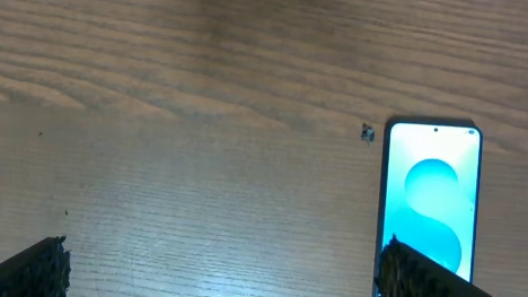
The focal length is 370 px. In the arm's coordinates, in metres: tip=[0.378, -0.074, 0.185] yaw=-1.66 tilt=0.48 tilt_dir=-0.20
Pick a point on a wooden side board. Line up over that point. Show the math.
Wooden side board: at (214, 216)
Going straight down, the gripper lands at: (210, 180)
Gap right in the image ~ 0.004 m
Gap up in the image ~ -0.028 m
Image right, in the arm's axes = (cos(yaw), sin(yaw)) = (cos(-1.66), sin(-1.66)) = (-0.089, -0.996)
Image up, in the arm's axes = (-sin(yaw), cos(yaw)) = (0.996, -0.089)
Move = gap right * image right + gap up * image up = 0.004 * (-0.089, -0.996) + (-0.028) * (0.996, -0.089) = (-0.028, -0.001) m
New position = tip + move = (0.378, -0.074) + (-0.028, -0.001) = (0.350, -0.075) m
Distance to move = sqrt((-0.028)**2 + (-0.001)**2) = 0.028 m
Already lined up (within 0.02 m)? 0.028 >= 0.02, so no
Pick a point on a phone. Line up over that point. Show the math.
Phone: at (432, 146)
Going straight down, the gripper lands at: (210, 180)
Gap right in the image ~ 0.172 m
Gap up in the image ~ 0.027 m
Image right, in the arm's axes = (cos(yaw), sin(yaw)) = (cos(-1.66), sin(-1.66)) = (-0.089, -0.996)
Image up, in the arm's axes = (-sin(yaw), cos(yaw)) = (0.996, -0.089)
Move = gap right * image right + gap up * image up = 0.172 * (-0.089, -0.996) + 0.027 * (0.996, -0.089) = (0.012, -0.174) m
New position = tip + move = (0.378, -0.074) + (0.012, -0.174) = (0.390, -0.248) m
Distance to move = sqrt(0.012**2 + (-0.174)**2) = 0.174 m
Already lined up (within 0.02 m)? 0.174 >= 0.02, so no
